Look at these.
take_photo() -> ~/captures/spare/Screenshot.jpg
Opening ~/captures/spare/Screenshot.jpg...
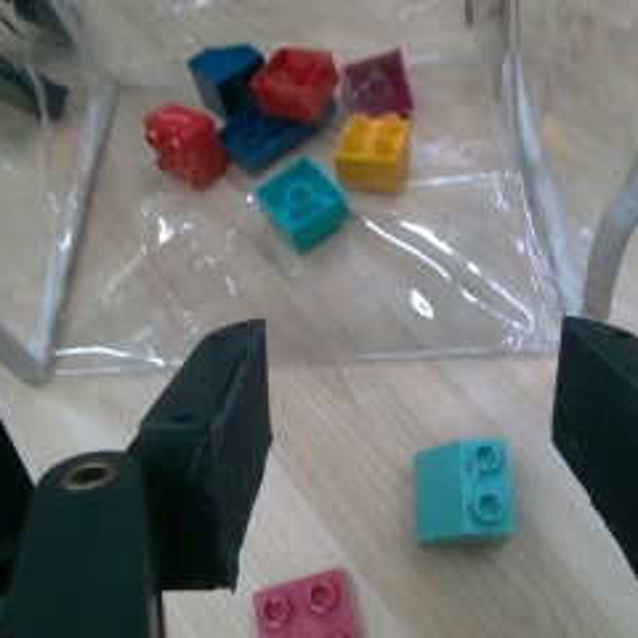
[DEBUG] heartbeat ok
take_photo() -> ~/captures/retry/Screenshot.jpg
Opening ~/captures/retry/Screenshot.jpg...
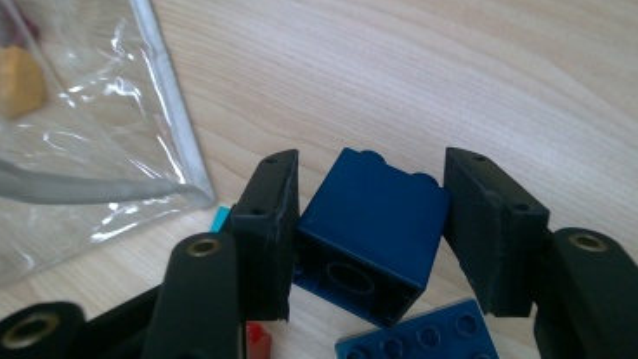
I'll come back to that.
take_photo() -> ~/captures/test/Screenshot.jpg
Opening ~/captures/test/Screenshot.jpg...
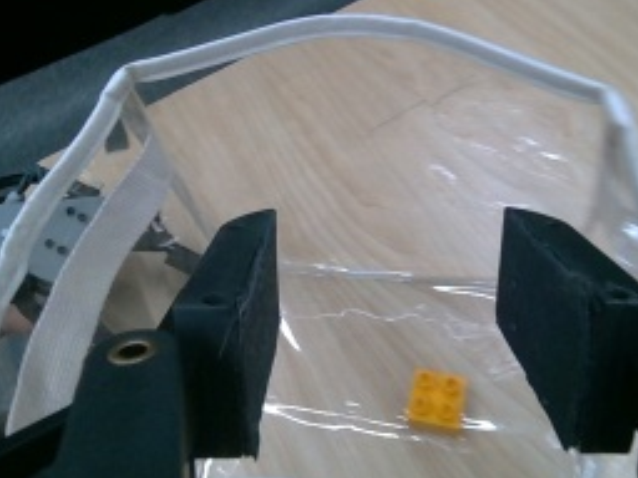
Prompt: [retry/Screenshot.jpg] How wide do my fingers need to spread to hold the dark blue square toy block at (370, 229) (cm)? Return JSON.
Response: {"estimate_cm": 3.2}

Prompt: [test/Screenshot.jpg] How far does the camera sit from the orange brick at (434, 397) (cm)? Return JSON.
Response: {"estimate_cm": 32.2}

